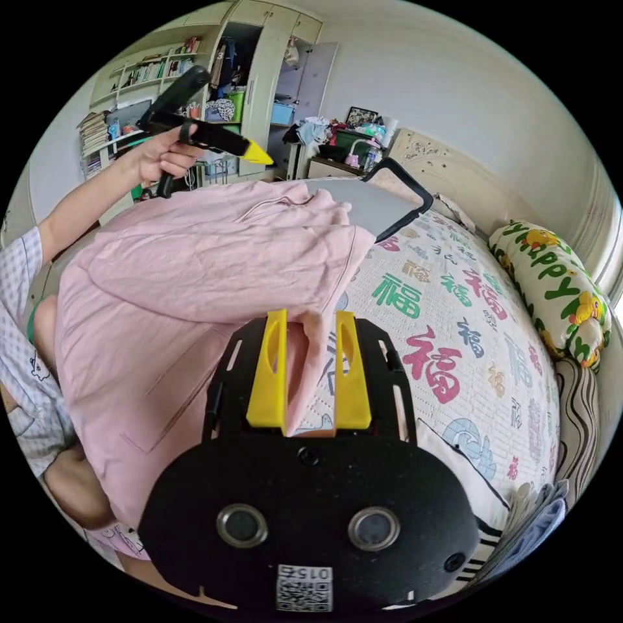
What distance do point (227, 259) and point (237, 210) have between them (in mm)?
205

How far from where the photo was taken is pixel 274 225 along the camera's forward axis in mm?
349

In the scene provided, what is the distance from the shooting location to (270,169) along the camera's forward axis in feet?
6.730

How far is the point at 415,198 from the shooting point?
3.439 feet

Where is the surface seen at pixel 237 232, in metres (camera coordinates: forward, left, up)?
(0.293, 0.136, 0.146)

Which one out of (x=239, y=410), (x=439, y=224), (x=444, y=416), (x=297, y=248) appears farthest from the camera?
(x=439, y=224)

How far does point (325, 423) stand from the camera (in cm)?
17.1

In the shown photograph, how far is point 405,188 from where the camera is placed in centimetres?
103.9

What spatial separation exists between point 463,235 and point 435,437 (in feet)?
4.163

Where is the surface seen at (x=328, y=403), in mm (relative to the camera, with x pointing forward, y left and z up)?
(184, -17, -97)

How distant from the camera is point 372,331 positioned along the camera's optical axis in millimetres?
98

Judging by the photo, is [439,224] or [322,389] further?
[439,224]

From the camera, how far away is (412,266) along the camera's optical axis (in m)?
0.404

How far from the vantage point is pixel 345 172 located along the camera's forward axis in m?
1.317

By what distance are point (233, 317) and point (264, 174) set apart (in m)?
2.722

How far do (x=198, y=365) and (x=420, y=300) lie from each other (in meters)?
0.378

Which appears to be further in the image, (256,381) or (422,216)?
(422,216)

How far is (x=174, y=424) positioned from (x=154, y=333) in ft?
0.353

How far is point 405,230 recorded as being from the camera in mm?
581

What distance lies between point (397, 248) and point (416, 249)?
9.1 cm

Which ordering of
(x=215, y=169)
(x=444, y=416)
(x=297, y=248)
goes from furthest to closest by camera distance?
(x=215, y=169)
(x=297, y=248)
(x=444, y=416)

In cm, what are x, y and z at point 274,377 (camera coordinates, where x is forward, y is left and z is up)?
(7.4, 1.6, -2.7)

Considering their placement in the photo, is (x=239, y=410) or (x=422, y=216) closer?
(x=239, y=410)
